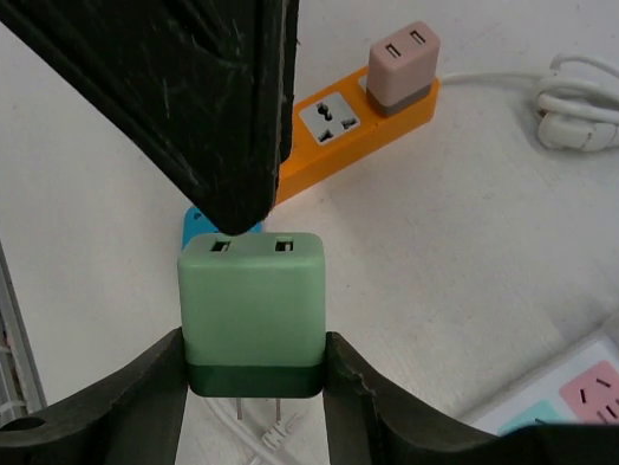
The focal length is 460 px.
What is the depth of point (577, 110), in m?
0.298
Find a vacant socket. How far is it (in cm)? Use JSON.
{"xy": [325, 118], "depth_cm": 33.2}
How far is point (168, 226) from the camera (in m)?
0.360
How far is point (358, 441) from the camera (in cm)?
8.5
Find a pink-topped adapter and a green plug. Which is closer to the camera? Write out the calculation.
Pink-topped adapter: pixel (404, 53), depth ≈ 28.2 cm
Green plug: pixel (253, 310), depth ≈ 12.4 cm
Depths: 12.4 < 28.2
Closer: green plug
